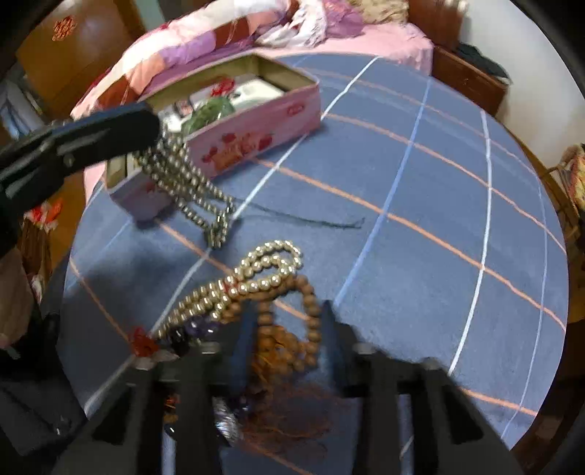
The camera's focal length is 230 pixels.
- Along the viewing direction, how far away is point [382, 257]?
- Roughly 130 millimeters.
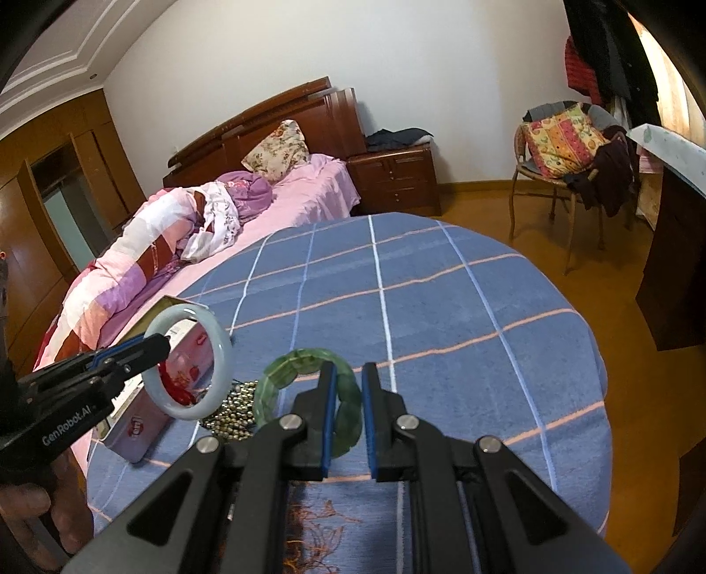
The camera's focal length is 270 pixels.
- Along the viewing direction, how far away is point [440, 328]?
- Roughly 214 millimeters.
